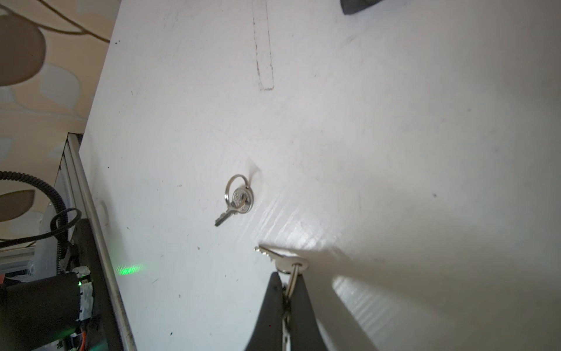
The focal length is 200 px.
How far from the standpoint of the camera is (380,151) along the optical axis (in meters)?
0.09

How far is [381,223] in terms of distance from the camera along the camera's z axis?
0.09 meters

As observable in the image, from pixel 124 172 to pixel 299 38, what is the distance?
25.0 cm

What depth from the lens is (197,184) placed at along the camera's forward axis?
15.8 centimetres

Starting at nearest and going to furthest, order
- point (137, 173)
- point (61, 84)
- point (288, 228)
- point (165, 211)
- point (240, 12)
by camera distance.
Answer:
point (288, 228), point (240, 12), point (165, 211), point (137, 173), point (61, 84)

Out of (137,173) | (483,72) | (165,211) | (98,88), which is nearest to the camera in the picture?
(483,72)

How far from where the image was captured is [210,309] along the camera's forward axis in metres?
0.14

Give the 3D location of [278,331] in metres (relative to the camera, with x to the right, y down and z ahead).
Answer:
(-0.003, 0.047, 0.062)

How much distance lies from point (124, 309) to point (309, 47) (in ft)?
0.97

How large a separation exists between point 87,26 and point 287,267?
49.9 centimetres

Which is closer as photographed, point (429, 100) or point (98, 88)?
point (429, 100)

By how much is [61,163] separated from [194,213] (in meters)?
0.46

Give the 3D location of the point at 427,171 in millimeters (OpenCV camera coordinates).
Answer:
(56, 0, 79)

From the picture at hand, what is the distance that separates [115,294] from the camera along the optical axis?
0.724 ft

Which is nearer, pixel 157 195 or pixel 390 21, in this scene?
pixel 390 21

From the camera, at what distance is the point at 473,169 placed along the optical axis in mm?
72

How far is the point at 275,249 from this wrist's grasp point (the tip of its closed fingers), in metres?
0.02

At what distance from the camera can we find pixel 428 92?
0.265 ft

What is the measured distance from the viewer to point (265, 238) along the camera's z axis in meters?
0.12

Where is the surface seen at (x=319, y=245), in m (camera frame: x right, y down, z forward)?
(0.016, 0.036, 0.101)

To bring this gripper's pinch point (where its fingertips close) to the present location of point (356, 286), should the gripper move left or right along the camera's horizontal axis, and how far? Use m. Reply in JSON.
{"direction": "right", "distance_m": 0.032}

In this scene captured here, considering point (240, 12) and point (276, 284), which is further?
point (240, 12)

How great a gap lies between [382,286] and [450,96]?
7.8cm

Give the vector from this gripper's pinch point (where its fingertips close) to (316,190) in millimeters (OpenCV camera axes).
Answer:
(16, -41, 9)

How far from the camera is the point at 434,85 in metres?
0.08

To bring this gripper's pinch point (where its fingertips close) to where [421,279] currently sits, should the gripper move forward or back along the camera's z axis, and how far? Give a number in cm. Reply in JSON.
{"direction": "back", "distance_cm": 1.7}

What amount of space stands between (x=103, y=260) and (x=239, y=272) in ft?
0.76
